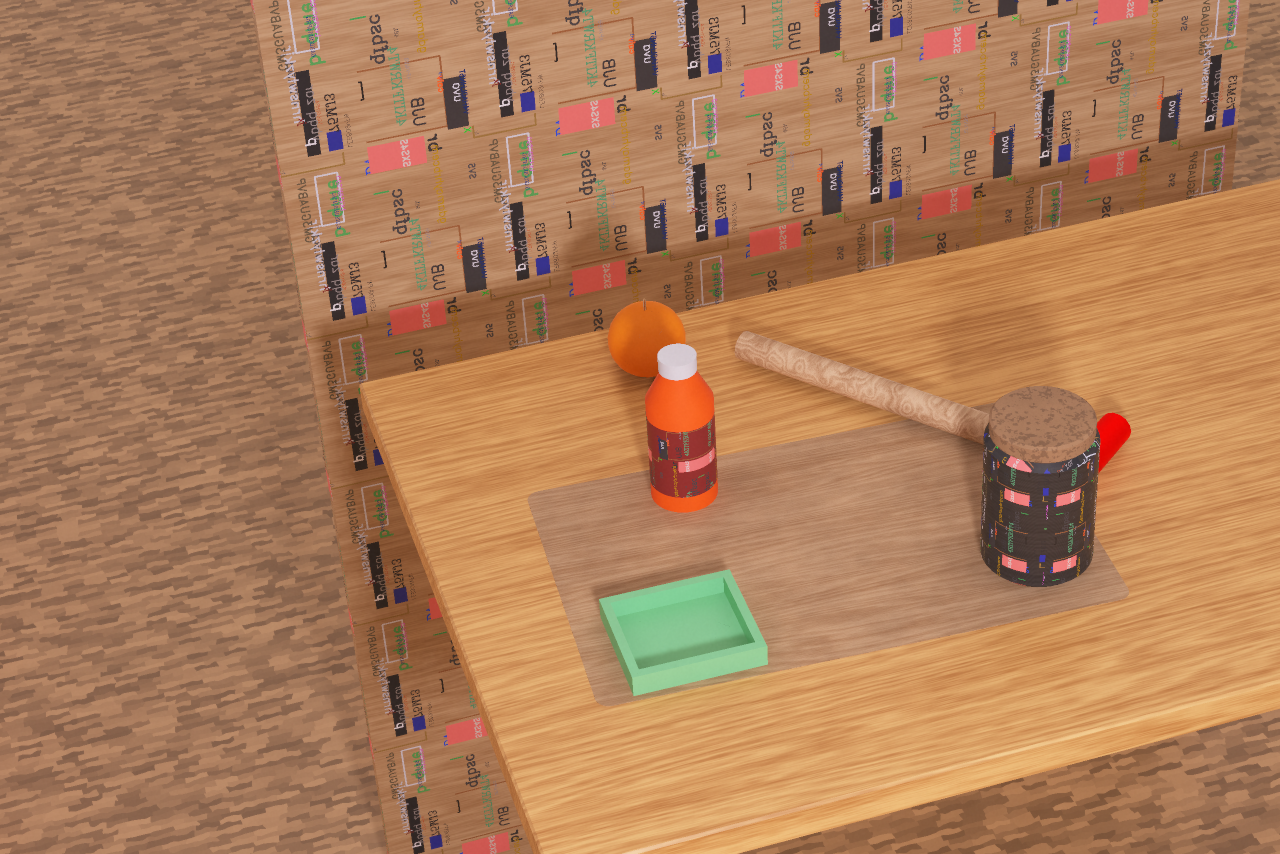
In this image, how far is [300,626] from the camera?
3340mm

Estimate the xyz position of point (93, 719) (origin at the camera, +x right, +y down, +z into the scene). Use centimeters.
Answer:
(-66.8, 35.7, 322.4)

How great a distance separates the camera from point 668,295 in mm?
2604

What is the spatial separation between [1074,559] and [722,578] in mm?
263

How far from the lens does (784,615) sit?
1.976m

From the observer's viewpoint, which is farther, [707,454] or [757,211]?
[757,211]

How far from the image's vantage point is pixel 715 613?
1.977 meters

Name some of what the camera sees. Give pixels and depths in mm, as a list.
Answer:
- tray (682, 632): 1962 mm
- jar (1039, 486): 1920 mm

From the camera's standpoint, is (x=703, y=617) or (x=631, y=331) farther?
(x=631, y=331)

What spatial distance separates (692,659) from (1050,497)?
0.287 metres

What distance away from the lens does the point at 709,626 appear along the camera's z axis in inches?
77.41

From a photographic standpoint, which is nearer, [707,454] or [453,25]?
[707,454]

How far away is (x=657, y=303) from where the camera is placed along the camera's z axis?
2.212 metres

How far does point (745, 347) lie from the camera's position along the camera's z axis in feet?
7.276

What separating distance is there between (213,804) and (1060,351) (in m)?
1.322

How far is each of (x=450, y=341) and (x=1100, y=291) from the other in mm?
642

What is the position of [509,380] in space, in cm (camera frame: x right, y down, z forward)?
(-11.0, -3.9, 223.4)

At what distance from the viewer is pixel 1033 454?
6.260 ft
